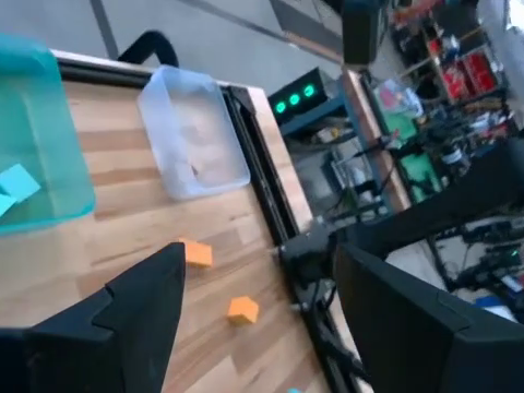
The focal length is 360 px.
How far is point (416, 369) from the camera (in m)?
0.067
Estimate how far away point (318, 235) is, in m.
0.737
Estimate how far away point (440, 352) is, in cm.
6.0
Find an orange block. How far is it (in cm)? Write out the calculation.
Location: (242, 314)
Opposite edges: (228, 310), (259, 310)
Size in the image = 259 - 228 = 31 px
Actual size ~ 4.4 cm
Distance = focal length * actual size / size in the image = 360 * 4.4 / 31 = 51.1 cm
